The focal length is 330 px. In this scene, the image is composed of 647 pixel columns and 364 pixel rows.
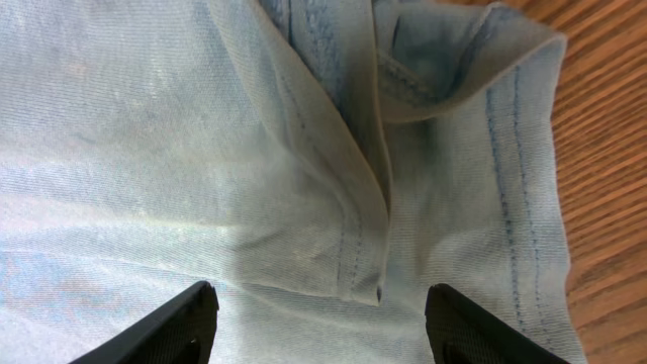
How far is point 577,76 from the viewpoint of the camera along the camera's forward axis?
89 mm

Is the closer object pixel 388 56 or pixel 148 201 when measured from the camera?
pixel 388 56

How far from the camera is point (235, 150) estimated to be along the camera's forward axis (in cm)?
10.7

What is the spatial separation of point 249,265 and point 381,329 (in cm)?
5.6

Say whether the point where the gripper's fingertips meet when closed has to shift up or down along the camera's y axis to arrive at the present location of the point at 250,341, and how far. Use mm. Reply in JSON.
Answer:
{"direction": "down", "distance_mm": 32}

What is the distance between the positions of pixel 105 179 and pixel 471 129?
0.412ft

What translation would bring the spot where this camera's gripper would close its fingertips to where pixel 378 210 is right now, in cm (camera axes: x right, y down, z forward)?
(1.9, -2.5, 1.0)

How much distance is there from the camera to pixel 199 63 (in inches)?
3.84

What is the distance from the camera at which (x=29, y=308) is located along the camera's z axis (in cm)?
14.7

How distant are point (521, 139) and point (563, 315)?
6.7 centimetres

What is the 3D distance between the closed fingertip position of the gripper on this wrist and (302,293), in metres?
0.031

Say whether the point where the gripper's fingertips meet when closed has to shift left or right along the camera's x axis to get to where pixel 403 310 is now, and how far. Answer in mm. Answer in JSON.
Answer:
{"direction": "right", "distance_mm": 31}

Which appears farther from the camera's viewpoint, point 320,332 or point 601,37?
point 320,332

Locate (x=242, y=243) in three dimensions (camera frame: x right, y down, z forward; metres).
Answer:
(-0.029, 0.023, 0.121)

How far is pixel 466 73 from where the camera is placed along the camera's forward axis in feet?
0.290

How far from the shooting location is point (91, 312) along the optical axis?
14.3 centimetres

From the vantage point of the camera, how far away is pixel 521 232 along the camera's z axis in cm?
10.5

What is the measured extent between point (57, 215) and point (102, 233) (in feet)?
0.062

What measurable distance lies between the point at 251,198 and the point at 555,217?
9.9 centimetres

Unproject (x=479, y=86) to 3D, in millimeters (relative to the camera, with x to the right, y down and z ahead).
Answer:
(43, -26, 89)

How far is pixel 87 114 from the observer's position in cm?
10.6

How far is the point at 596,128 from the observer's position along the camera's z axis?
9.3 centimetres

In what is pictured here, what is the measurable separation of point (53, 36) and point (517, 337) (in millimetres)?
149

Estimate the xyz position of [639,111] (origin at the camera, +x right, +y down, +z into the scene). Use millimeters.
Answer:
(88, -19, 90)
